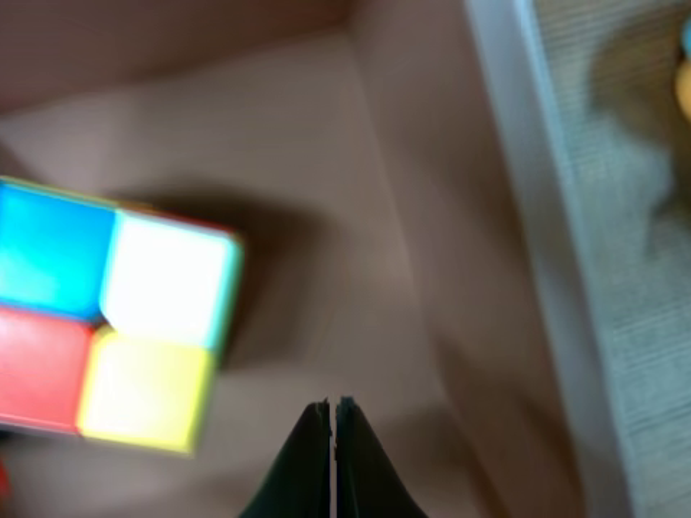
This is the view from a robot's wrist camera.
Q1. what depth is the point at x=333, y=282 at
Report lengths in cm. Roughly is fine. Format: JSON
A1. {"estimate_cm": 16}

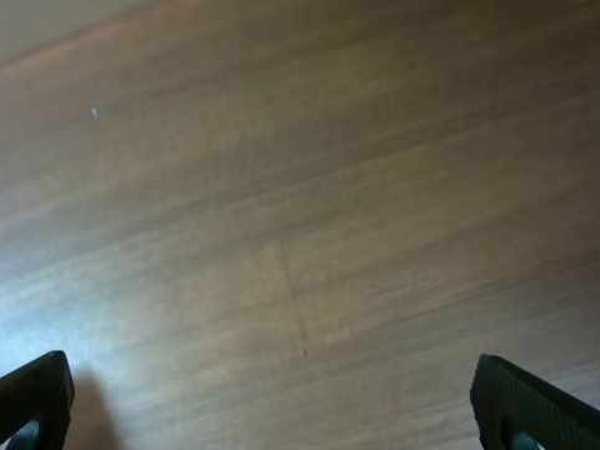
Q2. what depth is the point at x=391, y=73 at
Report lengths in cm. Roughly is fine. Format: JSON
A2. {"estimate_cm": 40}

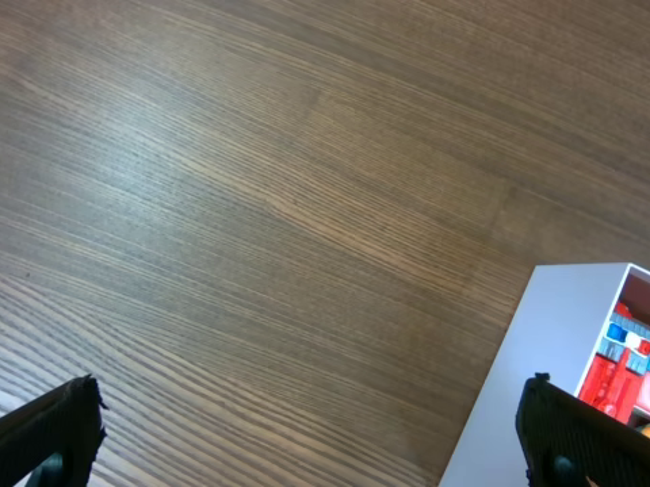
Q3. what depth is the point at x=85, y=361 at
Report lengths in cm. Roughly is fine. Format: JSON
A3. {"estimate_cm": 30}

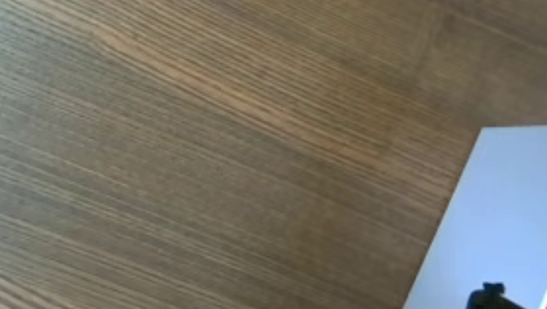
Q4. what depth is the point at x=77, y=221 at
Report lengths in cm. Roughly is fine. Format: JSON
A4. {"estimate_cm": 31}

